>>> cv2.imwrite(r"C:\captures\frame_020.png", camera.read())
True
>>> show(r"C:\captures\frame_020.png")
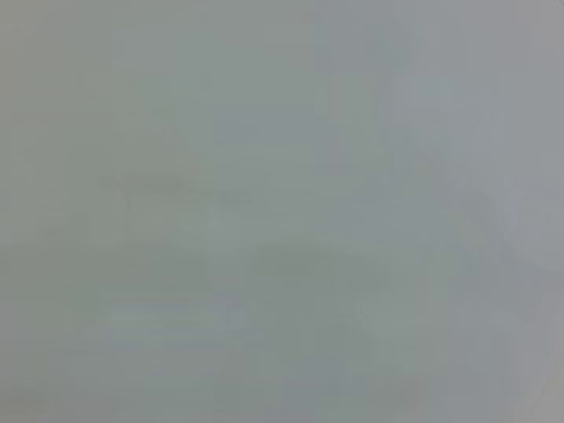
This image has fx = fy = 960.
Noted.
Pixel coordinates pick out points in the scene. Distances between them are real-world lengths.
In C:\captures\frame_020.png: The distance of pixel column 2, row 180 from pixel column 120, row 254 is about nine centimetres.
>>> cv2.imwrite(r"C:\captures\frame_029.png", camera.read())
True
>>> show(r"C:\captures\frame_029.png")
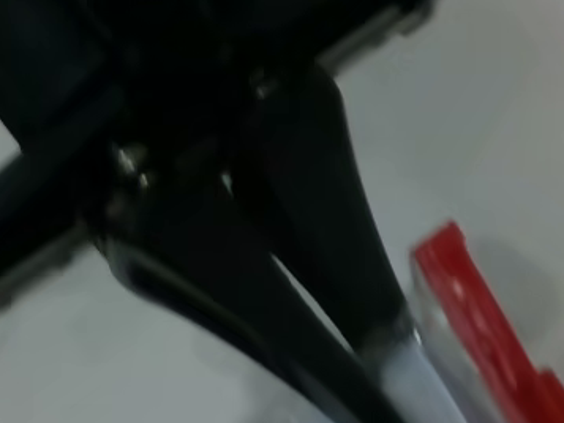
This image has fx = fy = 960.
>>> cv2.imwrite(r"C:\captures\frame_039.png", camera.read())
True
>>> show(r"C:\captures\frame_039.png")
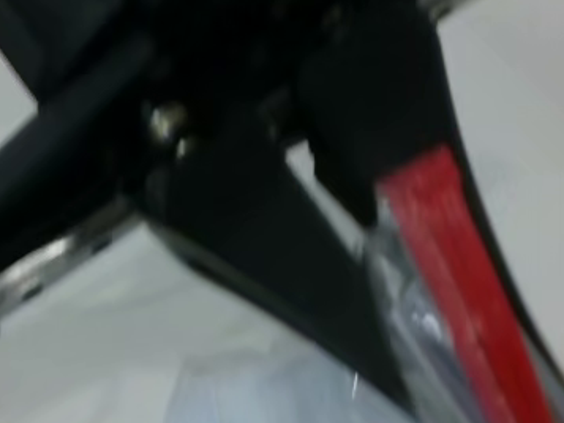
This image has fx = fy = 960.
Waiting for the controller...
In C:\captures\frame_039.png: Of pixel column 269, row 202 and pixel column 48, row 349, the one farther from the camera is pixel column 48, row 349.
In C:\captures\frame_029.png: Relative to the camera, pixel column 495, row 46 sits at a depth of forty centimetres.
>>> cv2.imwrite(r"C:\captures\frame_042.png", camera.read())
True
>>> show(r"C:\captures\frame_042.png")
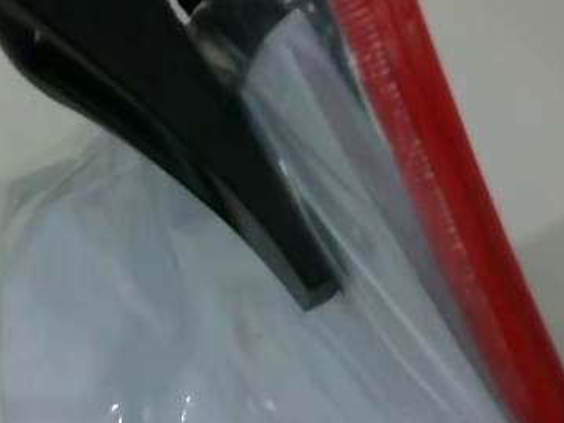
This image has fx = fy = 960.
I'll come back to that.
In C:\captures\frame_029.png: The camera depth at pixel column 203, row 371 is thirty-four centimetres.
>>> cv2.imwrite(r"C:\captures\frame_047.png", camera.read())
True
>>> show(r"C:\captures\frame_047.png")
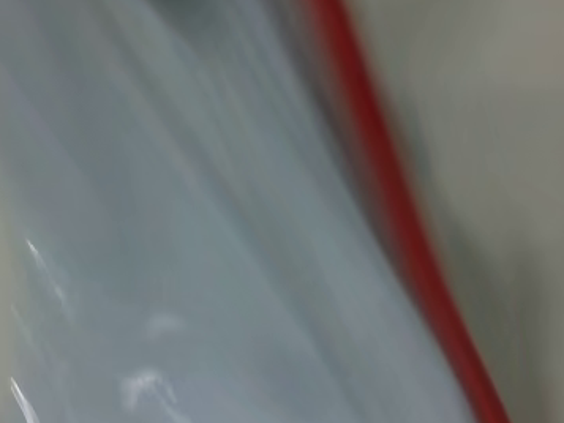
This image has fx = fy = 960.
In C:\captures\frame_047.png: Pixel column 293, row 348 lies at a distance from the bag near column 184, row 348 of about four centimetres.
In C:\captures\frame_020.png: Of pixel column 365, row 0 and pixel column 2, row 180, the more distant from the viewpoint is pixel column 365, row 0.
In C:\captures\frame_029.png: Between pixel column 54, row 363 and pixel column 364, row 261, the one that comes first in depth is pixel column 364, row 261.
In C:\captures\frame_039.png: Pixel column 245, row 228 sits sixteen centimetres from the camera.
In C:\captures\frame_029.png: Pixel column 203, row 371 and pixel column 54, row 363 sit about six centimetres from each other.
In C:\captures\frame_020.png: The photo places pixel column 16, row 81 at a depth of fifty-seven centimetres.
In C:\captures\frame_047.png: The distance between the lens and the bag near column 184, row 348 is thirty-two centimetres.
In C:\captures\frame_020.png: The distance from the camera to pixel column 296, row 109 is fifty-seven centimetres.
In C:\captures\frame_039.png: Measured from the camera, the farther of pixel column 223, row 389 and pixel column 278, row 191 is pixel column 223, row 389.
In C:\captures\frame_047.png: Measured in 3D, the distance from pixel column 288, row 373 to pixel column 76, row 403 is eight centimetres.
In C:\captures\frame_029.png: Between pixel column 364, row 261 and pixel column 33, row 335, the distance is twenty-two centimetres.
